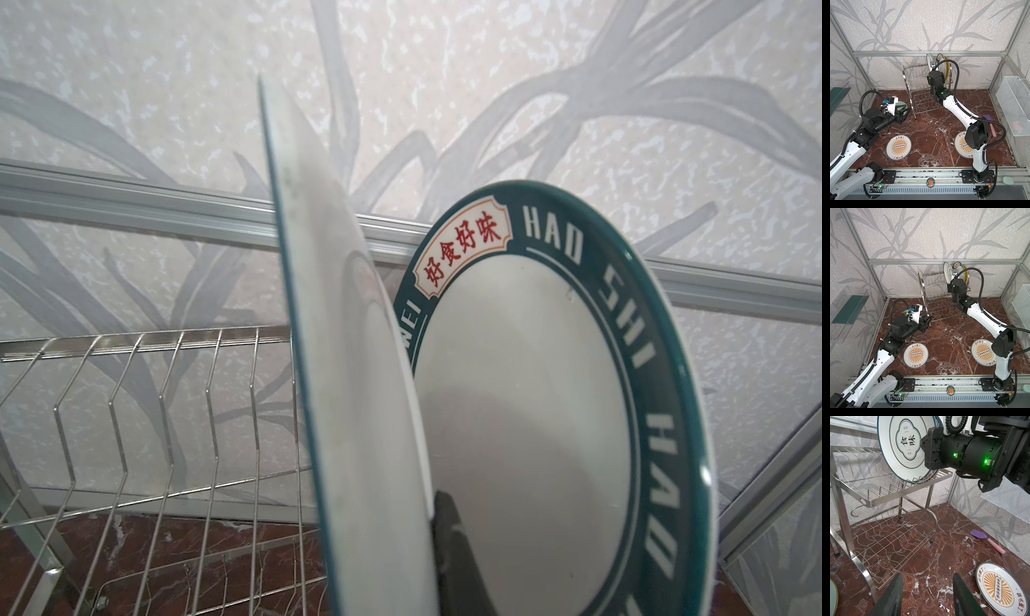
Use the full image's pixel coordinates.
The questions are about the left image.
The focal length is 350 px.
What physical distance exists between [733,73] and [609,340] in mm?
306

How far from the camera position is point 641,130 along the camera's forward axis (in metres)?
0.29

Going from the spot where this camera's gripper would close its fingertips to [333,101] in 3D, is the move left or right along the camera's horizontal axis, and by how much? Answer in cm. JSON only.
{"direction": "left", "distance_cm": 6.0}

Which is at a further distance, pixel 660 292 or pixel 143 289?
pixel 143 289

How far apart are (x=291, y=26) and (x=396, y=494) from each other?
303mm

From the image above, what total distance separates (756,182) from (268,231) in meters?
0.43

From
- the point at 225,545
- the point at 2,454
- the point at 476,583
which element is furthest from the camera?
the point at 225,545

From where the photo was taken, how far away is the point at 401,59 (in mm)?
263

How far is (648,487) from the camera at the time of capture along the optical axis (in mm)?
91

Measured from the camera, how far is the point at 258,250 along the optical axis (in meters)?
0.33

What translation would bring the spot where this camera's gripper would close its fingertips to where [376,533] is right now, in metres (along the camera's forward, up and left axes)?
(-0.041, 0.019, 0.004)

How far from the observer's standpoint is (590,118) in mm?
284

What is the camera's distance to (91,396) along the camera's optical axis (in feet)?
1.33

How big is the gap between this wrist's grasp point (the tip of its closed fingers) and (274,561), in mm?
440

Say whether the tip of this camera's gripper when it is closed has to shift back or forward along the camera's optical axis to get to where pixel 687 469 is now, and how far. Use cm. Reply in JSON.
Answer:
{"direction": "back", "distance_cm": 1.7}

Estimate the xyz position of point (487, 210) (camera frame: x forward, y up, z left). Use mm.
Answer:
(161, 43, -35)

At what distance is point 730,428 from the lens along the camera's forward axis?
454mm

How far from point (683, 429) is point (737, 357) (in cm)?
45.3

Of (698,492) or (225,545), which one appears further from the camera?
(225,545)

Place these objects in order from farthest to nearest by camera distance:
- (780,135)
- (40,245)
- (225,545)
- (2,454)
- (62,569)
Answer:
(225,545)
(40,245)
(780,135)
(62,569)
(2,454)

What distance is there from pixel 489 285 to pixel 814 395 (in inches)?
21.00

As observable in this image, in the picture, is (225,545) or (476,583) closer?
(476,583)

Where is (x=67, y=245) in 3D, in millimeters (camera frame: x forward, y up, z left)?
(322, 54, 318)

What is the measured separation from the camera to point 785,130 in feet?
0.95

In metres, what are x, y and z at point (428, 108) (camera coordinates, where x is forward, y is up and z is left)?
(0.278, 0.150, -0.014)

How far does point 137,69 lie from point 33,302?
0.832 feet

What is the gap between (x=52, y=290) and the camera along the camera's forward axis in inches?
13.47
